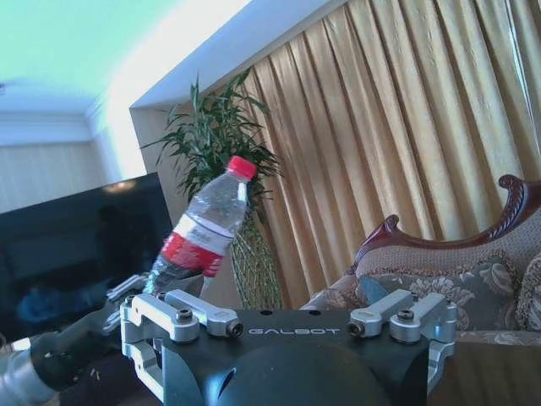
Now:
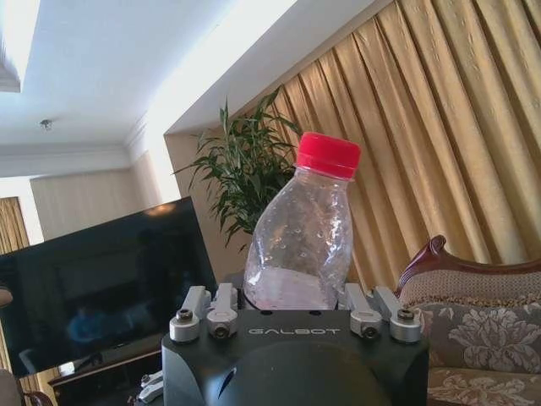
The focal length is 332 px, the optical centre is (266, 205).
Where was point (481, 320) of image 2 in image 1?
[424, 288]
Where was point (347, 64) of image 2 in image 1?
[315, 49]
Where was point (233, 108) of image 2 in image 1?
[203, 85]
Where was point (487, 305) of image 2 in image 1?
[430, 275]
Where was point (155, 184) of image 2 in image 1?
[118, 159]
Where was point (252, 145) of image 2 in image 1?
[221, 123]
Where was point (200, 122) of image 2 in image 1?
[167, 97]
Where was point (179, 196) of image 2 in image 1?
[145, 172]
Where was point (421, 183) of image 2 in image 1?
[379, 167]
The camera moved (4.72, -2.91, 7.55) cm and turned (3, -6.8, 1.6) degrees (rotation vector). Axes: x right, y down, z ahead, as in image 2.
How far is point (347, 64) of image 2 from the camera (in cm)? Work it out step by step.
Same point in image 1: (315, 49)
Lens distortion: small
With the camera's turn undone = (315, 49) rotated by (-3, 6.8, -1.6) degrees = (350, 64)
Parallax in x = 350 − 347 = 3 px, too small to triangulate
Estimated depth ≈ 241.6 cm
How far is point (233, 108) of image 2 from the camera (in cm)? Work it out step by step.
Same point in image 1: (203, 85)
Lens distortion: small
With the camera's turn undone = (203, 85) rotated by (-3, 6.8, -1.6) degrees = (241, 107)
Parallax in x = 241 − 233 = 8 px, too small to triangulate
Estimated depth ≈ 287.6 cm
